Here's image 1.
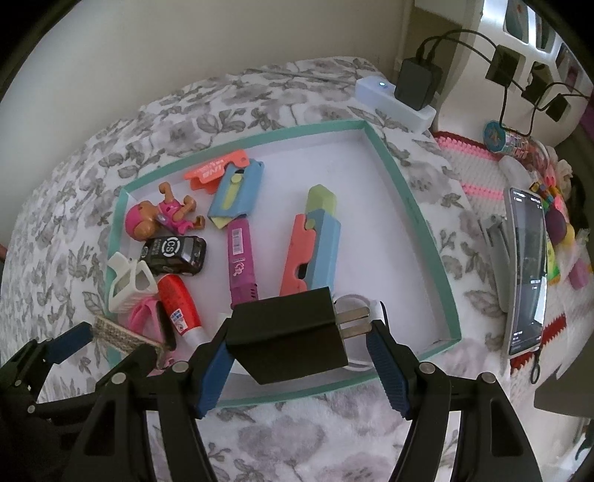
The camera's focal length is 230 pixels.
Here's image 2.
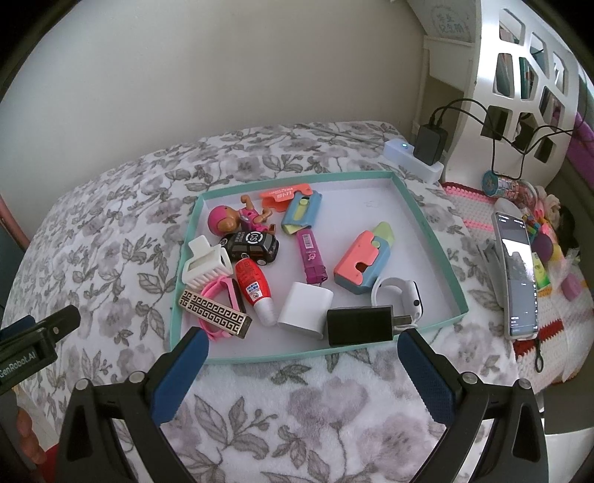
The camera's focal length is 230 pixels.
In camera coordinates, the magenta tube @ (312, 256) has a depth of 9.2 in.
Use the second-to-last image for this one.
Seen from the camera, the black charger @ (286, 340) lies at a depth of 3.7 in.
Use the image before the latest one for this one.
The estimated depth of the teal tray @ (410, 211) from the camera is 7.1 in.
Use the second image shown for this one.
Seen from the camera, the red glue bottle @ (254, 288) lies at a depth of 8.6 in.
